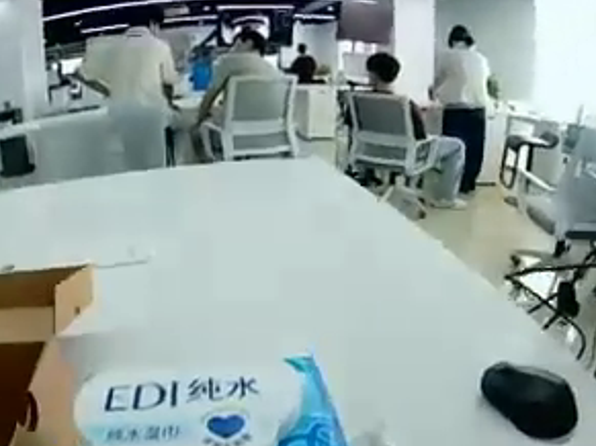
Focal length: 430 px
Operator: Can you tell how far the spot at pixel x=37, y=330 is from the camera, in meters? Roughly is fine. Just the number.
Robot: 0.33
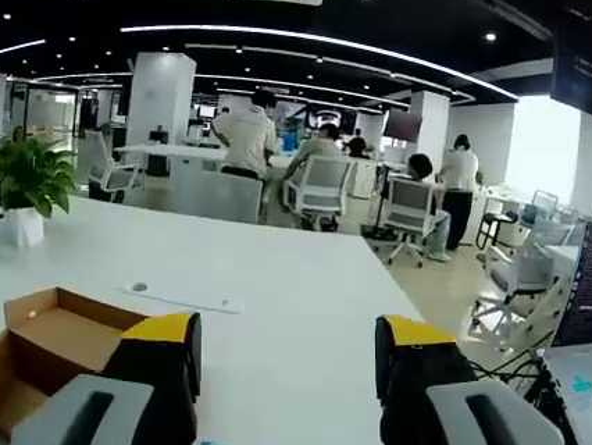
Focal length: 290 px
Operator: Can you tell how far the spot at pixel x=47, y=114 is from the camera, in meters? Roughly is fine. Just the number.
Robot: 4.05
